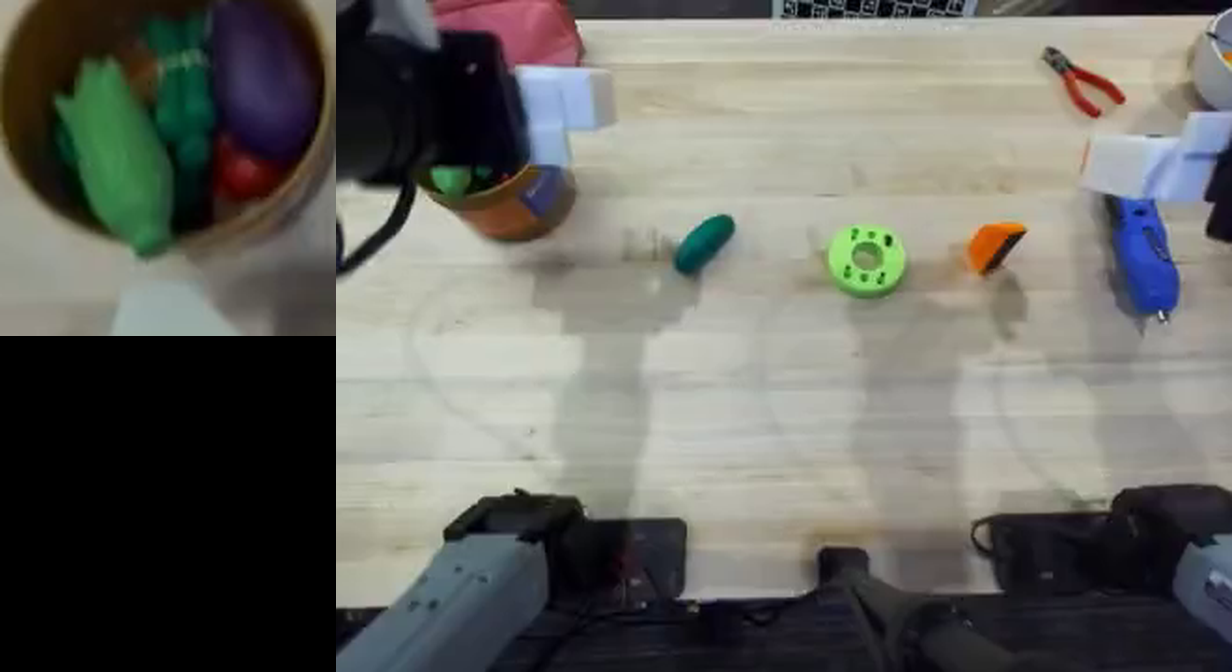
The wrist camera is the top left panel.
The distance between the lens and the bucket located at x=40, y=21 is forty-one centimetres.
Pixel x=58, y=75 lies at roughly forty-two centimetres from the camera.
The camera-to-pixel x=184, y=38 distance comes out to forty-two centimetres.
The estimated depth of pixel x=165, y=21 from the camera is forty-three centimetres.
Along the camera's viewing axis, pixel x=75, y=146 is forty centimetres out.
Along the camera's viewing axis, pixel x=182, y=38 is forty-two centimetres out.
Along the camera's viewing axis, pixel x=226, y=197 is thirty-nine centimetres out.
